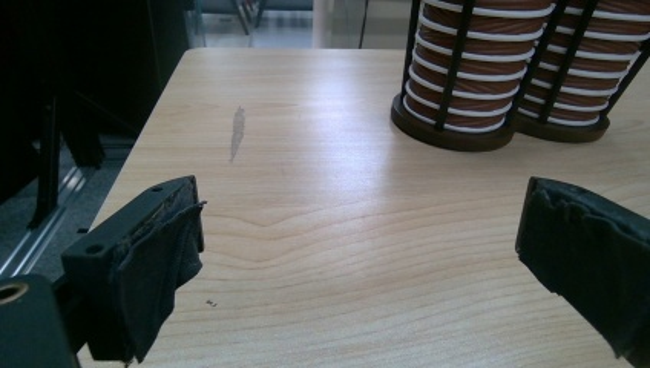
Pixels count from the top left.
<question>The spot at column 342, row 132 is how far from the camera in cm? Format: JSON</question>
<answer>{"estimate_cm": 28.1}</answer>
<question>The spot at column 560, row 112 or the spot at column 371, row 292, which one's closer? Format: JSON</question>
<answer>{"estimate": "spot at column 371, row 292"}</answer>
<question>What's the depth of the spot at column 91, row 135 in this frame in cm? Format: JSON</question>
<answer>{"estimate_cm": 124.4}</answer>
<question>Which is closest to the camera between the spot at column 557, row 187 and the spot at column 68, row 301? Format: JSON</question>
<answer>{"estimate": "spot at column 68, row 301"}</answer>
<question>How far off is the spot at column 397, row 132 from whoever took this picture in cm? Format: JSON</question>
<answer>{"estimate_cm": 28.6}</answer>
